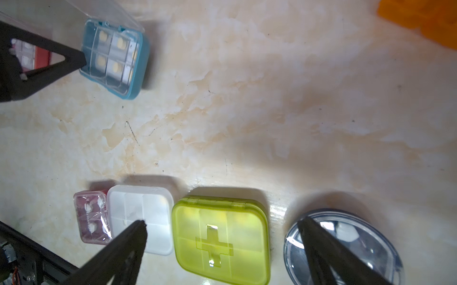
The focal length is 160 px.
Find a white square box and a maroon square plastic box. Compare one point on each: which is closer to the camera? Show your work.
White square box: pixel (138, 205), depth ≈ 18.5 cm
Maroon square plastic box: pixel (91, 220), depth ≈ 22.3 cm
Comparison: 18.5 < 22.3
Answer: white square box
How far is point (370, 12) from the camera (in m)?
0.121
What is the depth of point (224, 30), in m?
0.161
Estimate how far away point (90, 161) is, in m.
0.242
